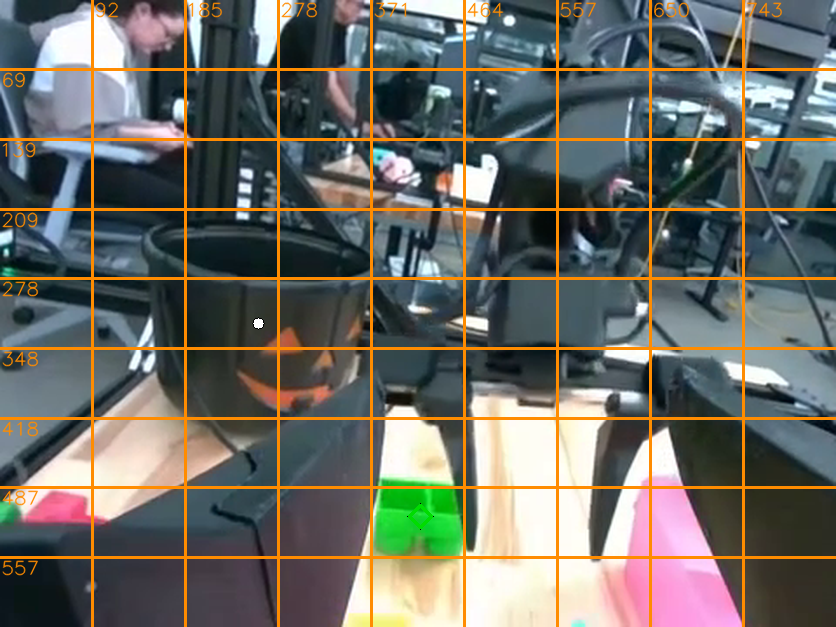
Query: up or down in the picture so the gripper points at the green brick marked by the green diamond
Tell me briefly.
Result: Go down to aim at the green brick marked by the green diamond.
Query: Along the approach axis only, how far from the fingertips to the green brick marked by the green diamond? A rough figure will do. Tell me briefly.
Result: The green brick marked by the green diamond: 18 cm.
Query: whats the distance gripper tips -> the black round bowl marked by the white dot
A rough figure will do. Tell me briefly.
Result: About 31 cm.
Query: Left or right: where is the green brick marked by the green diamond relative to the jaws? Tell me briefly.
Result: For the green brick marked by the green diamond, it's left.
